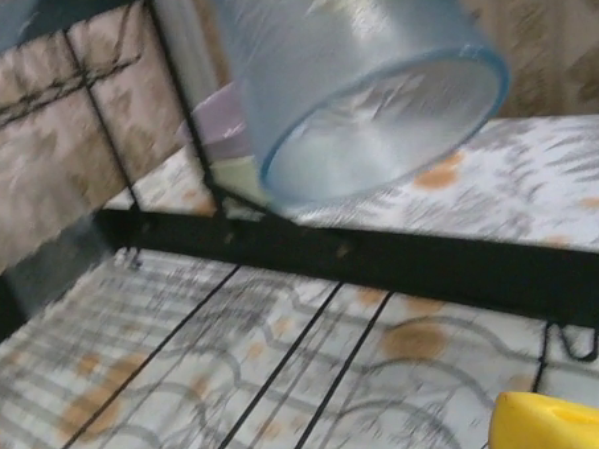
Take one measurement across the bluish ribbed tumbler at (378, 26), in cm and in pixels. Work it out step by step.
True size ≈ 7.1 cm
Edges: (233, 68), (458, 3)
Apparent size = √((458 - 233)² + (68 - 3)²) = 234 px
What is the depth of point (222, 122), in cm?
58.5
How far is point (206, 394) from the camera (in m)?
0.336
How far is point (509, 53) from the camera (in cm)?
56.7
